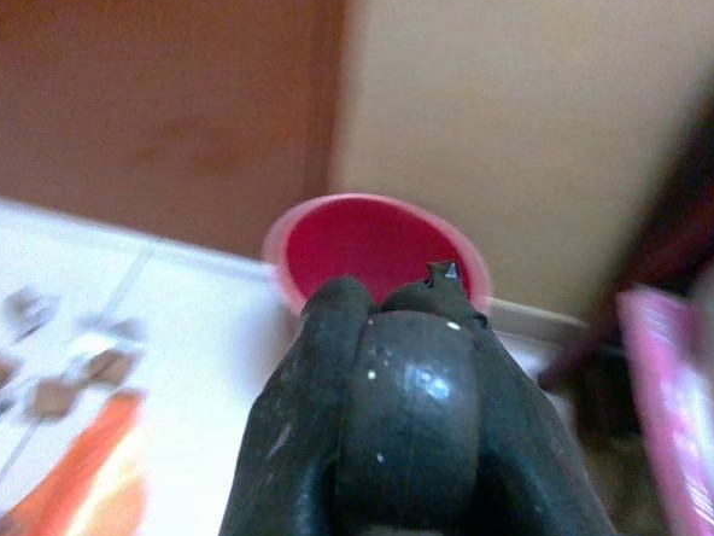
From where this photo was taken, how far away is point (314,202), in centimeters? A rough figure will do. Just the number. 73
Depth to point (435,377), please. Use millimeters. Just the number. 57
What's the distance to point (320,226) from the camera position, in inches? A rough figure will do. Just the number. 30
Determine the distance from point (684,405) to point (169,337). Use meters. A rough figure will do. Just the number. 0.75
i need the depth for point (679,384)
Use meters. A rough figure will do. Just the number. 0.54
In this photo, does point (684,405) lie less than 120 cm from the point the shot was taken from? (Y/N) Y
